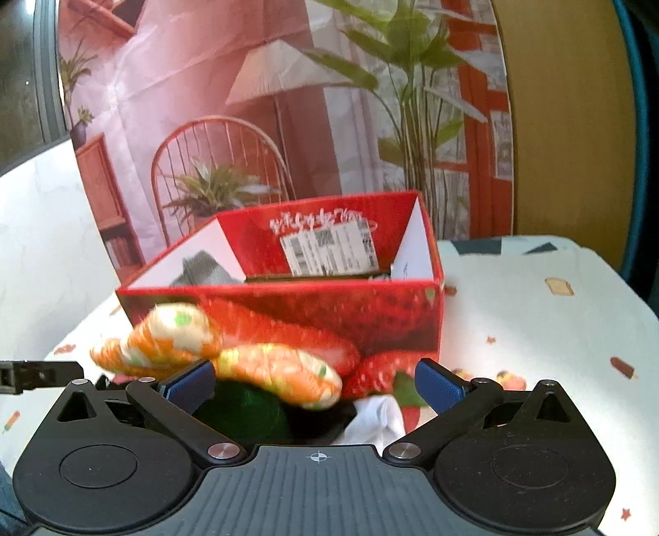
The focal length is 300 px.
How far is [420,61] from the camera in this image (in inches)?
18.72

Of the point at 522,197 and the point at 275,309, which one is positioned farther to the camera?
the point at 522,197

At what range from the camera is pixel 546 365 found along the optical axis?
0.246 m

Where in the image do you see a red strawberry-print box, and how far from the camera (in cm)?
[288, 305], 22.3 cm

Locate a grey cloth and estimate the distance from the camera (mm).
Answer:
(202, 268), 397 mm

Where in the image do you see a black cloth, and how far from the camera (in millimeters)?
[317, 422], 218 millimeters

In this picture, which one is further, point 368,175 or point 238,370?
point 368,175

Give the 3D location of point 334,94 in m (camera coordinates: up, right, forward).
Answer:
(0.407, 0.041, 0.558)

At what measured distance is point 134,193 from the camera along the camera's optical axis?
78.9 centimetres

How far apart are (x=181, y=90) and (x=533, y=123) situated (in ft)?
2.691

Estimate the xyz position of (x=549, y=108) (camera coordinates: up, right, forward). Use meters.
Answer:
(0.379, 0.493, 0.423)

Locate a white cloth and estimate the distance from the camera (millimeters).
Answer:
(379, 417), 203 millimeters

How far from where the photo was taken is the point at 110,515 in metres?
0.032

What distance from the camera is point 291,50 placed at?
516 mm

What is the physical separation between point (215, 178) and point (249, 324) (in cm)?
59.9

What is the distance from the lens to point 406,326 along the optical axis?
0.207 meters

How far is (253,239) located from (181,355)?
33.0cm

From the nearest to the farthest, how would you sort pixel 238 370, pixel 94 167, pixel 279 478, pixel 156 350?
pixel 279 478
pixel 156 350
pixel 238 370
pixel 94 167

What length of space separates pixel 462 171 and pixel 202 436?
681 mm

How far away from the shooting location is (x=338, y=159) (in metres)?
0.637

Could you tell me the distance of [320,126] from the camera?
1.976ft
